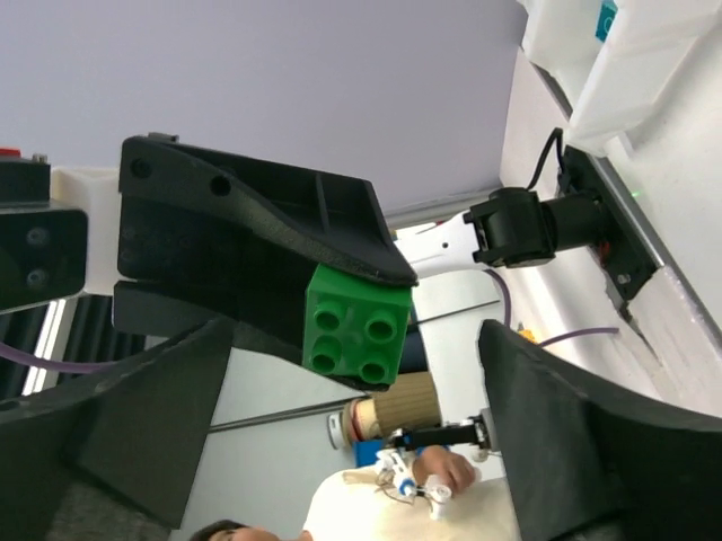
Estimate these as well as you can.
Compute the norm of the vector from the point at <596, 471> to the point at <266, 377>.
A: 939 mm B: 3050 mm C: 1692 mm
B
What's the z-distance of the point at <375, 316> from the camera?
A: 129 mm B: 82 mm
A
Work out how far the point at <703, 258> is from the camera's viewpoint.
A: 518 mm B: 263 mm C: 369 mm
C
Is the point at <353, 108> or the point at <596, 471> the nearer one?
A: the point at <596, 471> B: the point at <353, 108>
A
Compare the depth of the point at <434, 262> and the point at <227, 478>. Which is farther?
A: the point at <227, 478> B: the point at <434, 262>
A
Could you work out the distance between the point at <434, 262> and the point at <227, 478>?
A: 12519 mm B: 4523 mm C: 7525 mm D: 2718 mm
D
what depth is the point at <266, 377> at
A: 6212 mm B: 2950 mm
B
